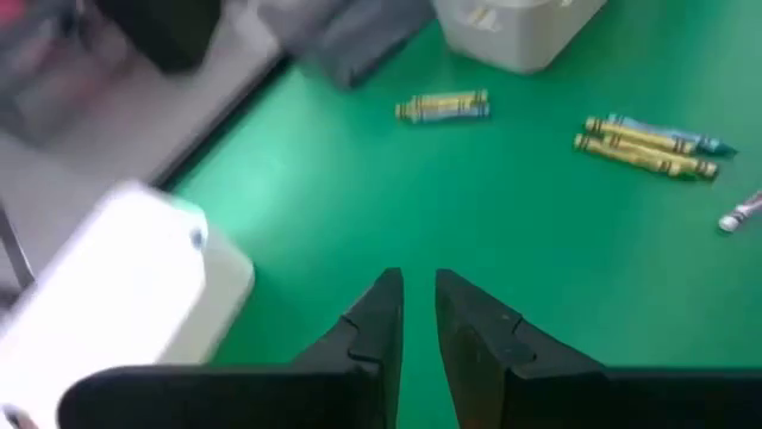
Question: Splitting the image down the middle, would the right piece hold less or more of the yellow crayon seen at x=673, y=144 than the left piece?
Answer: more

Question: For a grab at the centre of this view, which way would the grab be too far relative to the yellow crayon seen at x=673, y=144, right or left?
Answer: left

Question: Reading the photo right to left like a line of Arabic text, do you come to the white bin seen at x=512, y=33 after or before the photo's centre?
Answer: before

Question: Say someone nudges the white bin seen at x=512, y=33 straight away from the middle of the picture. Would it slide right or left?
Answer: right

